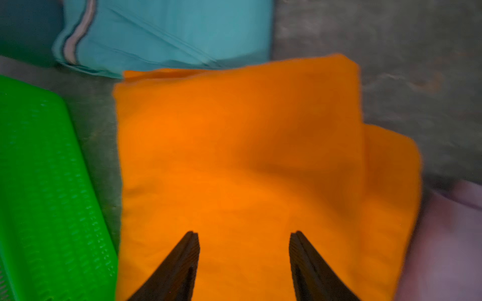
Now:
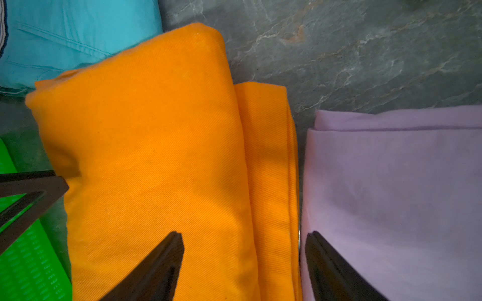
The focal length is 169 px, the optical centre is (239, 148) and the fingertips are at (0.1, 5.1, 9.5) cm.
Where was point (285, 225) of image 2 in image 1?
[383, 289]
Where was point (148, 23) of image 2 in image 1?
[263, 35]
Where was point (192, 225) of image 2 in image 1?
[276, 261]
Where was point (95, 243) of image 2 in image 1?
[154, 248]
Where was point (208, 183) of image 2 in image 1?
[310, 226]
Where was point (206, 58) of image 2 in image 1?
[342, 95]
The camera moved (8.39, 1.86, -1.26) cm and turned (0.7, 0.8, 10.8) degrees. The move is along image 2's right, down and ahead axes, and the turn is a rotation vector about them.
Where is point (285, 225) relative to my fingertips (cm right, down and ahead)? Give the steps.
In image 1: (383, 289)
Lens distortion: small
With the camera's turn undone = (383, 289) rotated by (-0.7, -0.8, -10.8) degrees = (404, 261)
Shift in x = 404 − 285 = 119 px
Pixels from centre = 404 − 239 = 165 px
Depth = (focal length × move right − pixels from centre × move ahead) / shift = (169 × 8.39 − 165 × (-1.26)) / 119 = (1417.91 − (-207.9)) / 119 = 1625.81 / 119 = 13.7 cm
Right of the camera ≈ 3.7 cm
Down from the camera ≈ 5.9 cm
From the fingertips = (right, down, depth) − fingertips = (3.7, 5.9, 13.7) − (0.1, 5.1, 9.5) = (3.6, 0.8, 4.2) cm
Between the fingers? no
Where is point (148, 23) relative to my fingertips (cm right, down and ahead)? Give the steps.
In image 1: (263, 35)
Lens distortion: small
With the camera's turn undone = (263, 35) rotated by (-0.7, -0.8, -10.8) degrees = (239, 36)
Shift in x = 239 − 148 = 91 px
Pixels from centre = 239 − 239 = 0 px
Depth = (focal length × move right − pixels from centre × move ahead) / shift = (169 × 8.39 − 0 × (-1.26)) / 91 = (1417.91 − 0) / 91 = 1417.91 / 91 = 15.6 cm
Right of the camera ≈ -8.5 cm
Down from the camera ≈ -10.8 cm
From the fingertips = (right, down, depth) − fingertips = (-8.5, -10.8, 15.6) − (0.1, 5.1, 9.5) = (-8.6, -15.9, 6.1) cm
Between the fingers? no
